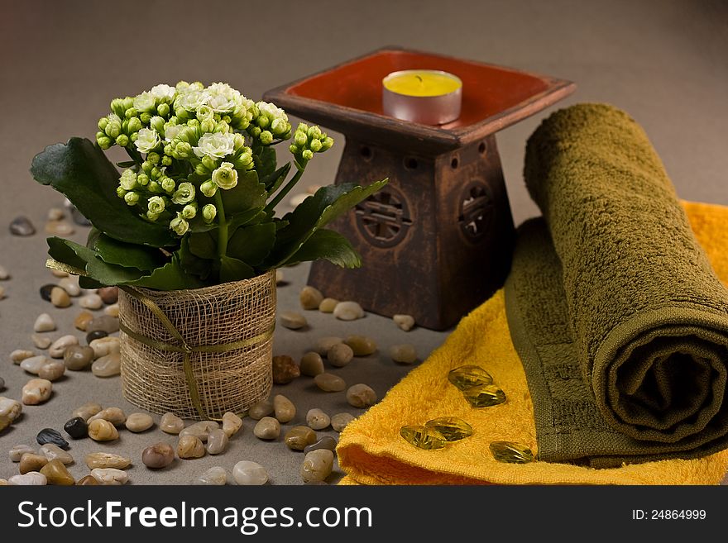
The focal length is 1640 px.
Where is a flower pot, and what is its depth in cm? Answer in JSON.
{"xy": [198, 346], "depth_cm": 71.6}
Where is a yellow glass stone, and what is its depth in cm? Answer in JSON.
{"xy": [450, 427], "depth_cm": 70.7}
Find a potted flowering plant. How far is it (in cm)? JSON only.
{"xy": [194, 233], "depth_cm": 69.4}
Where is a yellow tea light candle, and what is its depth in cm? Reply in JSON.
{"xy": [422, 96], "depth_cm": 84.1}
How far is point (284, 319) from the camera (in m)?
0.826
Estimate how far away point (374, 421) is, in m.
0.699
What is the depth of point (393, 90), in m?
0.847
